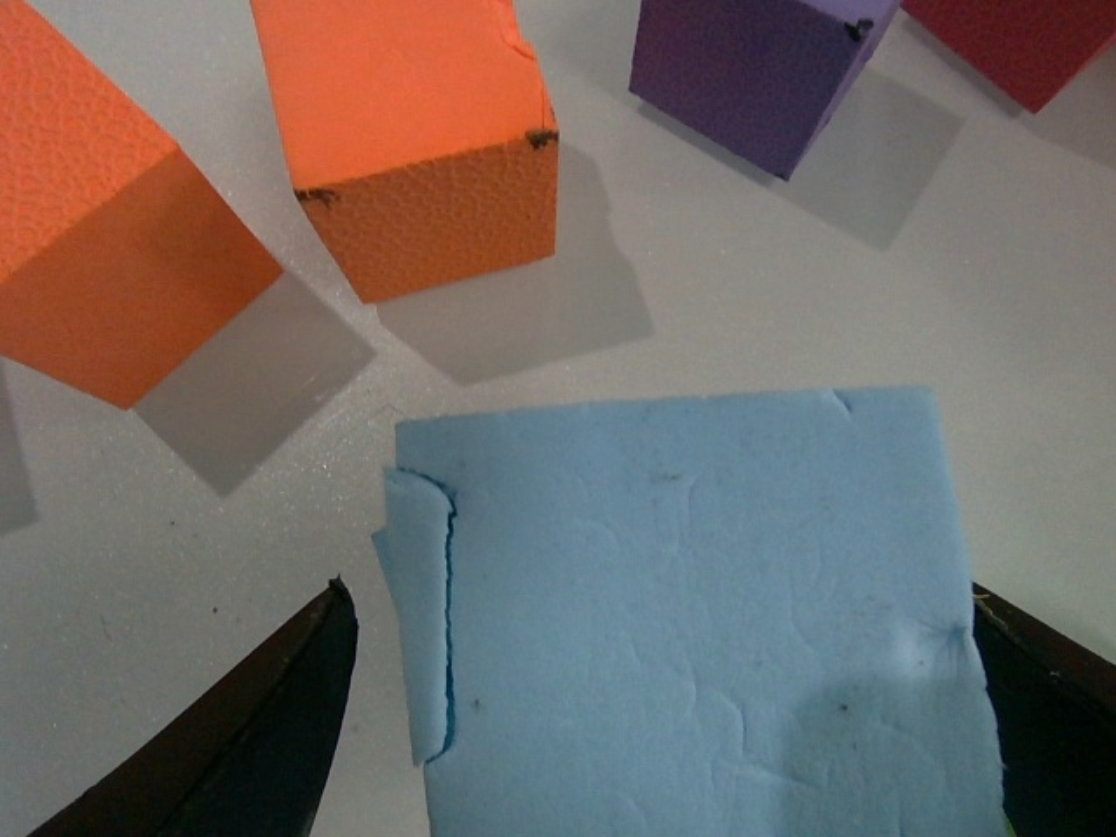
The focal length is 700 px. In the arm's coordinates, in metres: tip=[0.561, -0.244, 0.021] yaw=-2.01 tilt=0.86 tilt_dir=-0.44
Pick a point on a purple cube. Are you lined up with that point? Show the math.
Purple cube: at (754, 74)
Spot straight below the gripper: (618, 575)
Gap right in the picture ≈ 0.043 m
Gap up in the picture ≈ 0.139 m
Picture right, in the arm's axes = (cos(yaw), sin(yaw)) = (cos(-2.01), sin(-2.01)) = (-0.425, -0.905)
Picture up, in the arm's axes = (-sin(yaw), cos(yaw)) = (0.905, -0.425)
Move = gap right · picture right + gap up · picture up = 0.043 · (-0.425, -0.905) + 0.139 · (0.905, -0.425) = (0.108, -0.098) m
New position = tip + move = (0.561, -0.244) + (0.108, -0.098) = (0.669, -0.342) m
Length of the move = √(0.108² + (-0.098)²) = 0.146 m
Lined up (within 0.02 m)? 0.146 ≥ 0.02, so no
